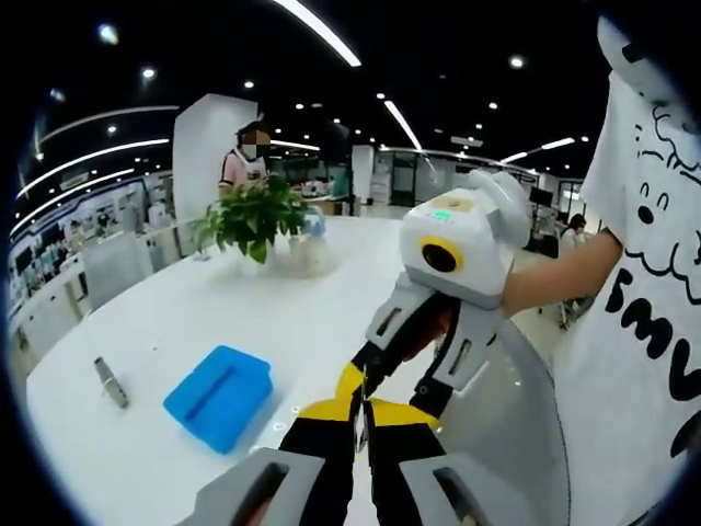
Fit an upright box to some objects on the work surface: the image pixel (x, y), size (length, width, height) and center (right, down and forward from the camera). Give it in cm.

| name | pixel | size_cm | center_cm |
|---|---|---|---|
| blue plastic tray | [217, 401] | [17.0, 15.5, 4.9] | [-21.7, 20.5, 28.4] |

